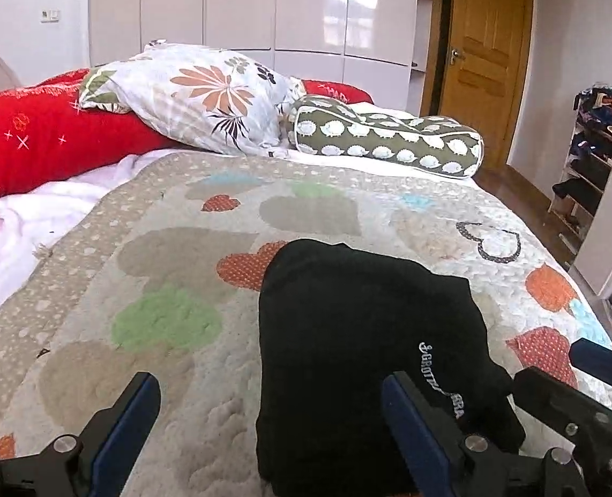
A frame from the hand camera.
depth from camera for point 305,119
Roughly 59.3 cm from the viewpoint.
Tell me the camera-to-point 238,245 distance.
Approximately 34.9 cm.
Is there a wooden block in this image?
No.
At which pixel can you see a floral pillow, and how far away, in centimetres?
207,90, 57.2 cm
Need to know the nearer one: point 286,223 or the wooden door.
Point 286,223 is closer to the camera.
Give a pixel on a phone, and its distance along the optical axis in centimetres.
I don't see the phone anywhere in the frame.
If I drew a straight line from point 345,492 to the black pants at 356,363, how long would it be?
Around 7.8 cm, point to point.
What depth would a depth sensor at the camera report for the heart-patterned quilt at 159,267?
Maybe 30.6 cm.
